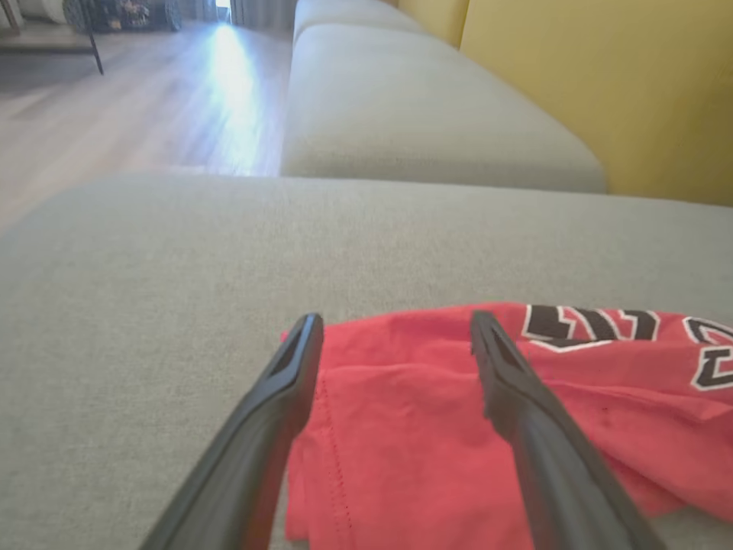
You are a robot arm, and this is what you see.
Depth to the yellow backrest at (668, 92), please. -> ~566 mm
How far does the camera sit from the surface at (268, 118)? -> ~1588 mm
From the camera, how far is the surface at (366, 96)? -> ~688 mm
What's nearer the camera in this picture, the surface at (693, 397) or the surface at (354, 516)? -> The surface at (354, 516)
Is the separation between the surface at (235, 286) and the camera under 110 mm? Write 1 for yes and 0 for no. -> 0
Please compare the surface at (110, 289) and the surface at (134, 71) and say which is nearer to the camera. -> The surface at (110, 289)
